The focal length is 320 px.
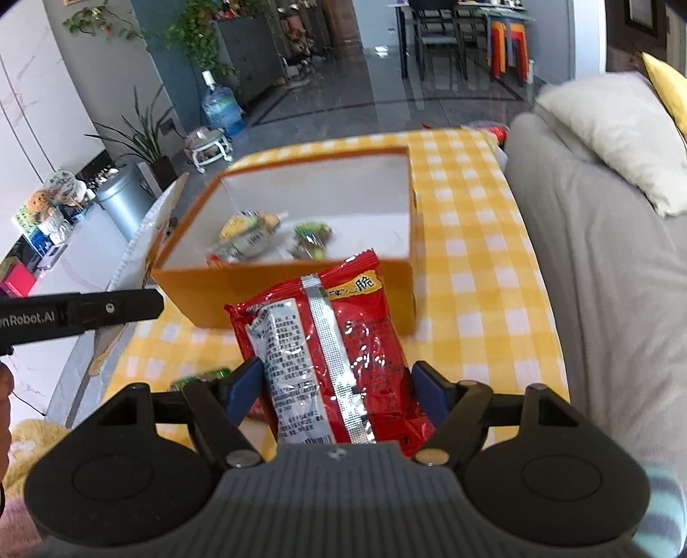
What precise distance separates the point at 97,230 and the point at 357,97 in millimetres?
2074

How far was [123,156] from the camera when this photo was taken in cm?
152.5

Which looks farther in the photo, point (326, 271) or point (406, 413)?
point (326, 271)

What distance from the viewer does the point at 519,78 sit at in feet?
6.278

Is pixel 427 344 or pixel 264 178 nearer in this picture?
pixel 427 344

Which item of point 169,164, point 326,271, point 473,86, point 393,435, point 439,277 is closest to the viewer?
point 393,435

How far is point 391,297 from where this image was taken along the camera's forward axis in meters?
0.293

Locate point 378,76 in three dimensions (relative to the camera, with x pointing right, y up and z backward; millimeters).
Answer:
(371, 2073, -2612)

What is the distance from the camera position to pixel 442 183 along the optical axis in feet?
1.680

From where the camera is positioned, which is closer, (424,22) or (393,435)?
(393,435)

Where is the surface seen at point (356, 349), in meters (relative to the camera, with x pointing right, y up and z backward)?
(0.007, -0.025, -0.134)

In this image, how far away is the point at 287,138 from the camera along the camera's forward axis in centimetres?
189.5

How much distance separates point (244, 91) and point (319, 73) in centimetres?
127.4

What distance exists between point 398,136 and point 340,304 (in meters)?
0.633

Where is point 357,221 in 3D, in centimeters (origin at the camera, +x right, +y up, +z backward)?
(2.7, 10.4, -48.2)

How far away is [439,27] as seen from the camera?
7.786 ft

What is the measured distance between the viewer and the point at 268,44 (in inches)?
107.07

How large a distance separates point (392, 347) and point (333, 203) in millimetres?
379

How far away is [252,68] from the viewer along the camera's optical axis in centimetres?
246.8

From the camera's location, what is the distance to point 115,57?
1.283 metres

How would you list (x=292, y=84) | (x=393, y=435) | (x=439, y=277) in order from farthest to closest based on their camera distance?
(x=292, y=84), (x=439, y=277), (x=393, y=435)

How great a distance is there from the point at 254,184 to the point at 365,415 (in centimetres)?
43.3

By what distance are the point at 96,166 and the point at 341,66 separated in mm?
3112
